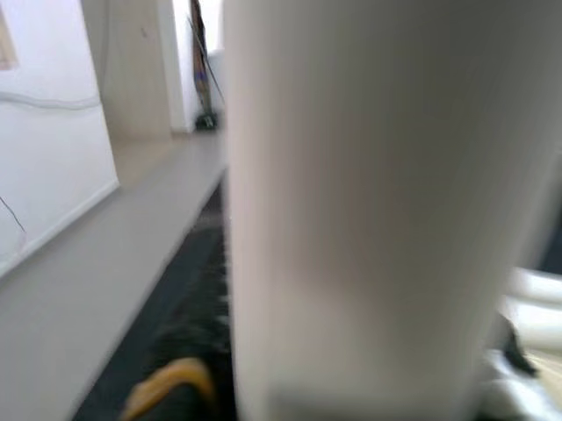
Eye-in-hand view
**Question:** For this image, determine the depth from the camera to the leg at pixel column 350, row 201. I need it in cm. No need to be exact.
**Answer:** 5 cm, roughly.

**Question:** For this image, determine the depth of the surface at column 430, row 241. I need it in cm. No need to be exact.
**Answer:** 5 cm, roughly.

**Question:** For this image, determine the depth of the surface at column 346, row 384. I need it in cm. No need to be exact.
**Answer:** 6 cm, roughly.

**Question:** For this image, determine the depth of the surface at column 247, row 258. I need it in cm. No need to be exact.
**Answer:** 6 cm, roughly.

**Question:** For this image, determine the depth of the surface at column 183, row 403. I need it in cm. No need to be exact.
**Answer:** 6 cm, roughly.

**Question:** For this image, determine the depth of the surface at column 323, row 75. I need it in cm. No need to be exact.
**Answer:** 5 cm, roughly.

